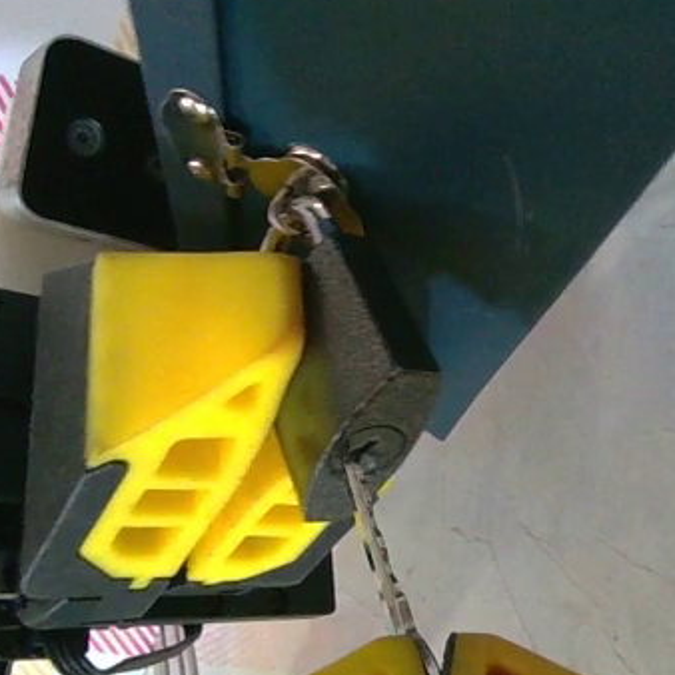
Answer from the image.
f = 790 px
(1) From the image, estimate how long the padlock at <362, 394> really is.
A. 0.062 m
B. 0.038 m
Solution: B
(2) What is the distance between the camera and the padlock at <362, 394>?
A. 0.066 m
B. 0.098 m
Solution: B
